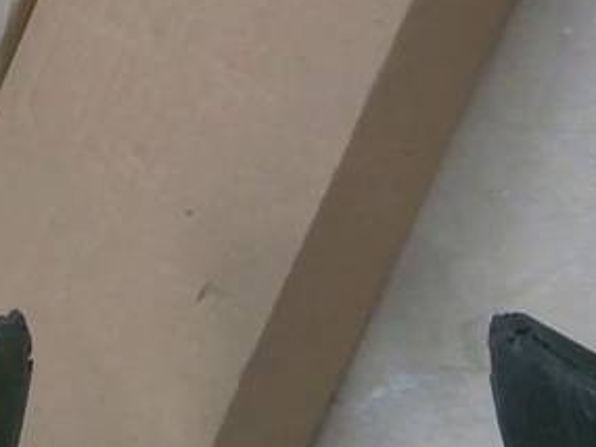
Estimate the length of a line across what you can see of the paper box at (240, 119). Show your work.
Actual size ≈ 10.8 cm
Edges: (15, 17), (422, 202)
Size in the image = √((422 - 15)² + (202 - 17)²) = 447 px
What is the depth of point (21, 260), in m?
0.209
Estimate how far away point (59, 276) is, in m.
0.204
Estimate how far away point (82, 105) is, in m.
0.207
